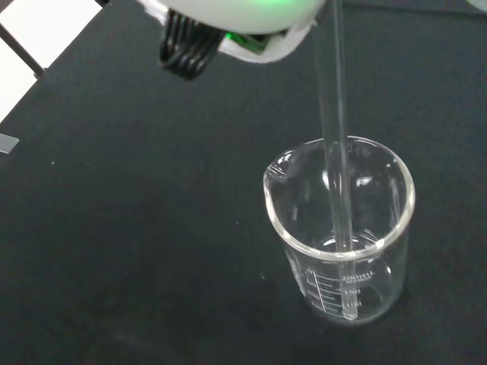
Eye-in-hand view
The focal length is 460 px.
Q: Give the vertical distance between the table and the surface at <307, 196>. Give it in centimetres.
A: About 6.7 centimeters
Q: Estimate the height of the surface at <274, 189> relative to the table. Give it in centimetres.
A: About 9.4 centimeters
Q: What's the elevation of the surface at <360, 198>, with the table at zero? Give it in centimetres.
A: About 5.9 centimeters
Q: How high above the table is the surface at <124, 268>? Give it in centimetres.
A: About 0.0 centimeters
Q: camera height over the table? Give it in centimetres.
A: About 28.7 centimeters
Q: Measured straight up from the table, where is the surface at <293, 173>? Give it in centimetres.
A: About 8.8 centimeters
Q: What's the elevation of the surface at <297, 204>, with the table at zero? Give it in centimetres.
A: About 6.8 centimeters
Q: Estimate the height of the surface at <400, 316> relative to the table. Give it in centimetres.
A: About 0.0 centimeters
